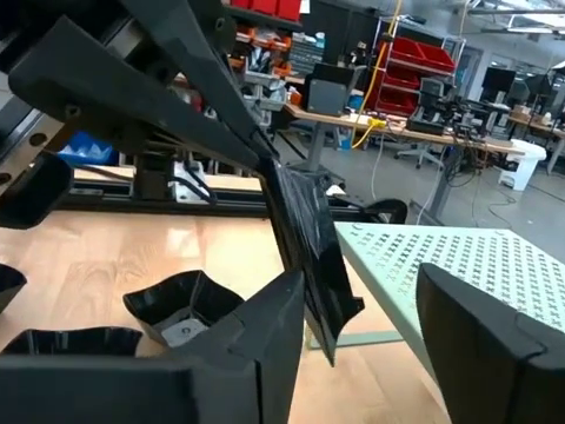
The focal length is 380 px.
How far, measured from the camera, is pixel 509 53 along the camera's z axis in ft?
15.606

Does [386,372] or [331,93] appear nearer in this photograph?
[386,372]

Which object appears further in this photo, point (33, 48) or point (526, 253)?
point (526, 253)

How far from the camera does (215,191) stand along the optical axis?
66.7cm

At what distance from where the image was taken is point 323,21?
158.86 inches

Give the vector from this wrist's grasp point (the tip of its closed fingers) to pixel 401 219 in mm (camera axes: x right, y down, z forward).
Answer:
(214, -4, 618)

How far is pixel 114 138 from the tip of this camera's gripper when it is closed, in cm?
11.0

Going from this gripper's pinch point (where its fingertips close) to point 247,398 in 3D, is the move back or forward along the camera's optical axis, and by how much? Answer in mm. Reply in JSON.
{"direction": "back", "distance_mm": 54}

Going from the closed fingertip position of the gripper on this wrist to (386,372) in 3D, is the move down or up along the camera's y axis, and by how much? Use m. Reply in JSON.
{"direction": "down", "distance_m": 0.136}

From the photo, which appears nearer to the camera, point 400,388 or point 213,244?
point 400,388

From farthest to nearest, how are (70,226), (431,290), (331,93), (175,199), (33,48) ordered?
(331,93)
(175,199)
(70,226)
(33,48)
(431,290)

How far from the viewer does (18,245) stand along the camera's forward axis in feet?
1.529

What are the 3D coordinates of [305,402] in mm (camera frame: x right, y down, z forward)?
(20, 159, 315)

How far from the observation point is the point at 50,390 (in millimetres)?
37

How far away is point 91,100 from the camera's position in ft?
0.434

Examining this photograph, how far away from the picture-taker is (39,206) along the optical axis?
174 millimetres

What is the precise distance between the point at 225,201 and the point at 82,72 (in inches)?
19.99

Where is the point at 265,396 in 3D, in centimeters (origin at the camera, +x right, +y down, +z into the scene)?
(-0.3, 3.0, 6.3)

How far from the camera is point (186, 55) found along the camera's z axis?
132mm

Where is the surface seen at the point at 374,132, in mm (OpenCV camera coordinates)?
(619, -529, 2481)

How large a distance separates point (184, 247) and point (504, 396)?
0.483m

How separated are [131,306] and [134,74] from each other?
277 mm

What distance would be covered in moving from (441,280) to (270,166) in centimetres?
6.8

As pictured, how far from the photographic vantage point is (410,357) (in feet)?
1.240

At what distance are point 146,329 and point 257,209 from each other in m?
0.317

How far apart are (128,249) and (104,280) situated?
67 millimetres

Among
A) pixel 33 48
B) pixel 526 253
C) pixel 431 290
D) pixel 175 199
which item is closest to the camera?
pixel 431 290
